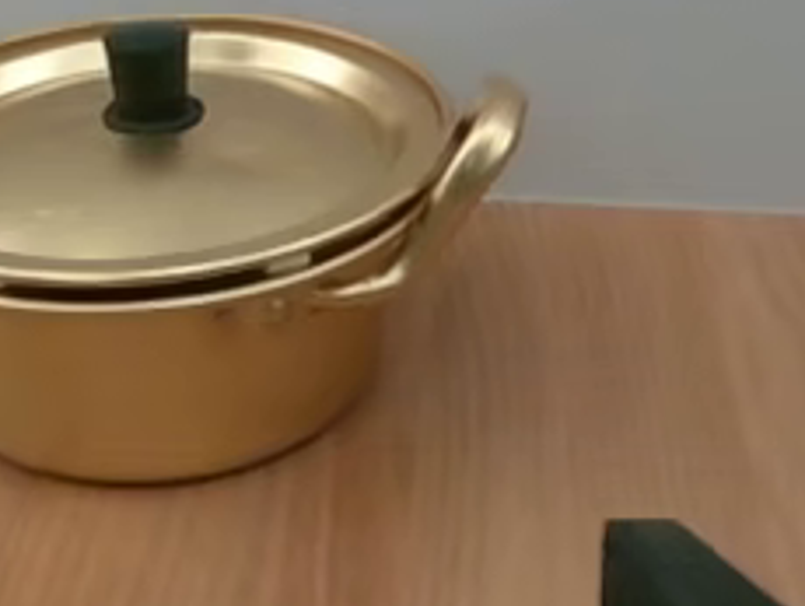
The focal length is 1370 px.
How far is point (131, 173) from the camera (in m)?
0.35
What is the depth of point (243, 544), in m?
0.34
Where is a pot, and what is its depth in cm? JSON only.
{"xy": [148, 229], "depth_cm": 32.9}
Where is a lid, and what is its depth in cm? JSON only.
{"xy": [103, 152], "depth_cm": 36.0}
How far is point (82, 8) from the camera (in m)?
0.48
